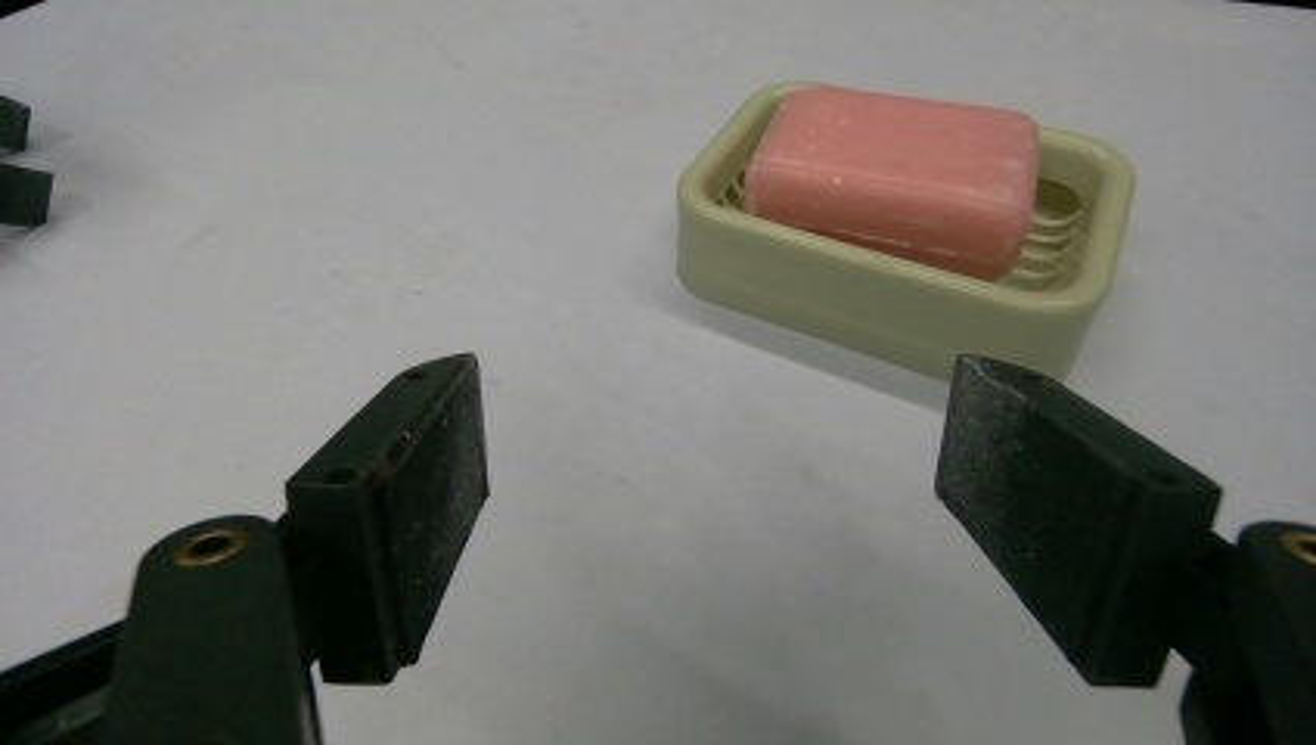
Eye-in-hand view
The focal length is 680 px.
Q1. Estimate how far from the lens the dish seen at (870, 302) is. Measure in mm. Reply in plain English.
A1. The estimated depth of the dish seen at (870, 302) from the camera is 186 millimeters.

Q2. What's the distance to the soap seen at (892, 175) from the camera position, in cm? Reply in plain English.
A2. The depth of the soap seen at (892, 175) is 18.1 centimeters.

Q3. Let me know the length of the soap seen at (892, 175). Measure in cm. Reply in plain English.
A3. The overall length of the soap seen at (892, 175) works out to 7.5 centimeters.

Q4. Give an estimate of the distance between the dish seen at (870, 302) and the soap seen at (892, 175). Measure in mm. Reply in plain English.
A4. In the real scene, the dish seen at (870, 302) and the soap seen at (892, 175) are separated by 34 millimeters, point to point.

